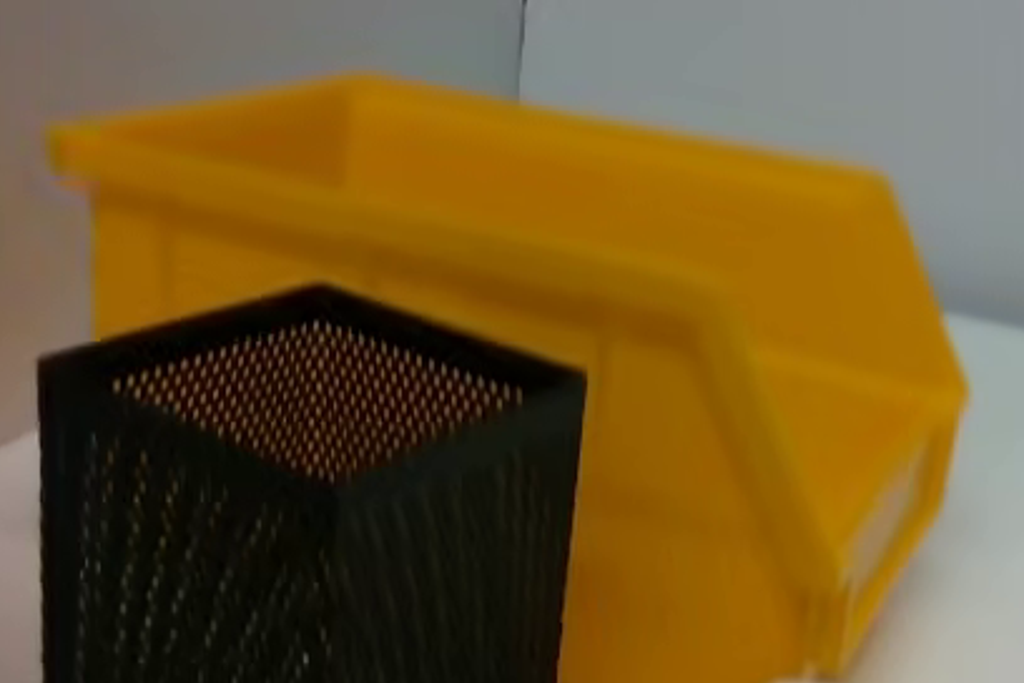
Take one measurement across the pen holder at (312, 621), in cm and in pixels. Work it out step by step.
Real size ≈ 10.6 cm
Edge pixels: (43, 595), (563, 595)
Size in pixels = 563 − 43 = 520 px
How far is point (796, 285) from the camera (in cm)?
50.7
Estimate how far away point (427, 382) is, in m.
0.34
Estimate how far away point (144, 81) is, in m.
0.54
